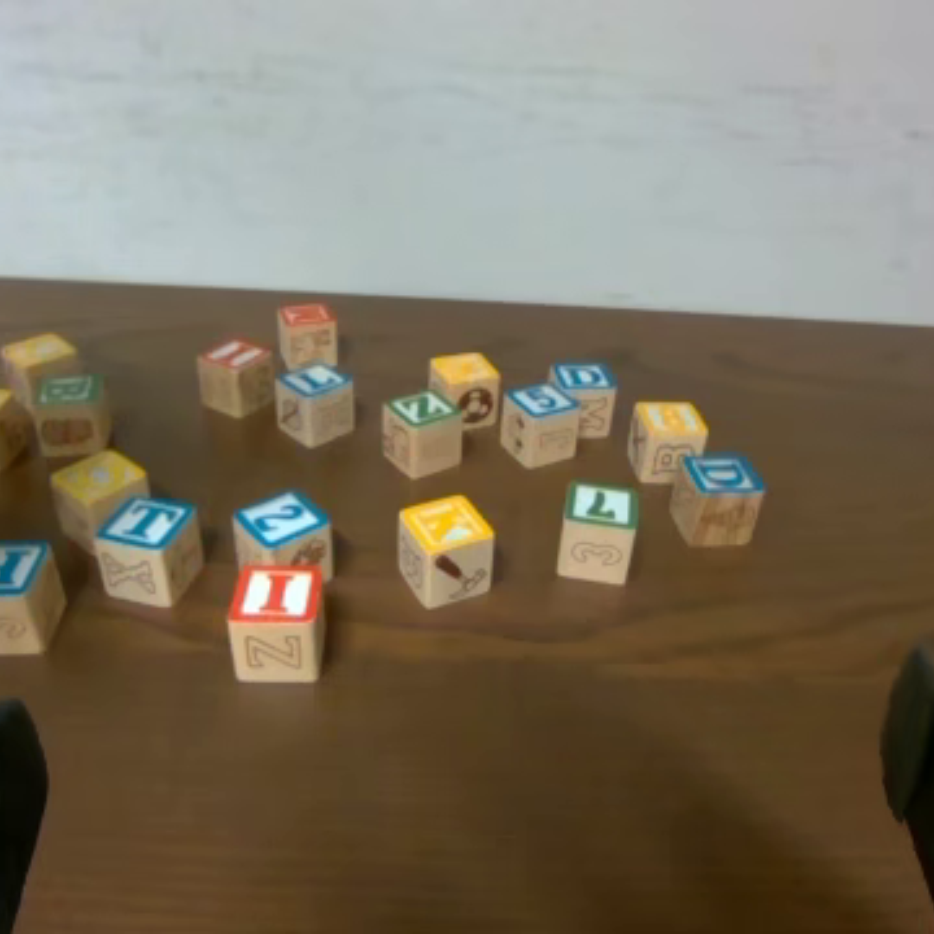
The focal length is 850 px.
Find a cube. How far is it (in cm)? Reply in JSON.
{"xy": [3, 595], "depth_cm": 29.3}
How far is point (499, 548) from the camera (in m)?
0.375
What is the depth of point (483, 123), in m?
0.547
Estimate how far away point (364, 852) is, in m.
0.252
